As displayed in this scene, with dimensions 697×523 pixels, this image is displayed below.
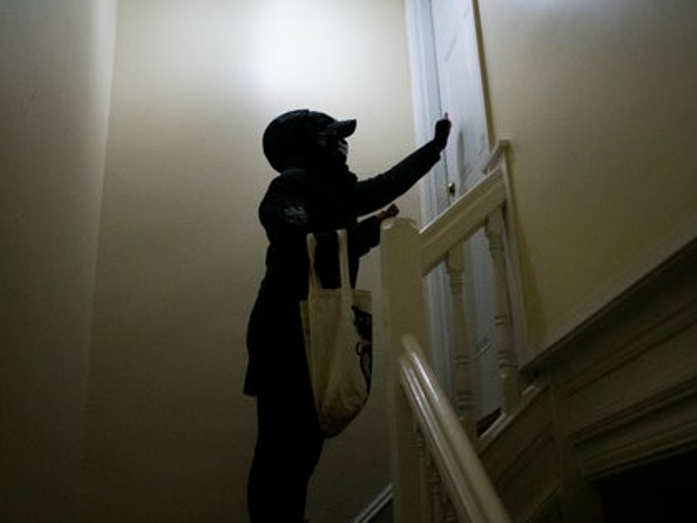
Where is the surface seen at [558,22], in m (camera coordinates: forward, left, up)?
(2.07, -0.55, 0.63)

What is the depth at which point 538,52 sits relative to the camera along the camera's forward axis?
87.1 inches

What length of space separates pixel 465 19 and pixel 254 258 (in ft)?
4.20

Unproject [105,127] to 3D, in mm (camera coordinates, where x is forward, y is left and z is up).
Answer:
(3341, 980, 544)

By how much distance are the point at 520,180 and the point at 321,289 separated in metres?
0.73

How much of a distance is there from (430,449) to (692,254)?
1.98ft

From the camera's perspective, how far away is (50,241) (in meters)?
2.40

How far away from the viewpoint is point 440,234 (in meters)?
2.10

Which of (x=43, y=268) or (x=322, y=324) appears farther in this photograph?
(x=43, y=268)

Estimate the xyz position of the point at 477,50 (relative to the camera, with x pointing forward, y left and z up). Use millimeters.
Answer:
(2727, -443, 723)

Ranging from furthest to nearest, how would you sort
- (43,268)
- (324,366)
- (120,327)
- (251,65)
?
(251,65) → (120,327) → (43,268) → (324,366)

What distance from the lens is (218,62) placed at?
3.60m

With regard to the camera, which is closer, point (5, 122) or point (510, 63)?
point (5, 122)

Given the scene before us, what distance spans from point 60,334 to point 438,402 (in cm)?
143

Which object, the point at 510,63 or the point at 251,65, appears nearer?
the point at 510,63

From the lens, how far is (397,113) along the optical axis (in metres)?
3.65

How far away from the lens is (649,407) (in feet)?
5.14

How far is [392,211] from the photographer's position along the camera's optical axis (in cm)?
231

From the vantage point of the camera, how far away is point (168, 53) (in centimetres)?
359

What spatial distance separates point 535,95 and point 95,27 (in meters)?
1.77

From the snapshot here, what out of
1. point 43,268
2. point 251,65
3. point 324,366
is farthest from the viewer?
point 251,65

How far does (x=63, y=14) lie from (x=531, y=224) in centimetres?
159

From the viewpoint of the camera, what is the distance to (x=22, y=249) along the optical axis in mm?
2094
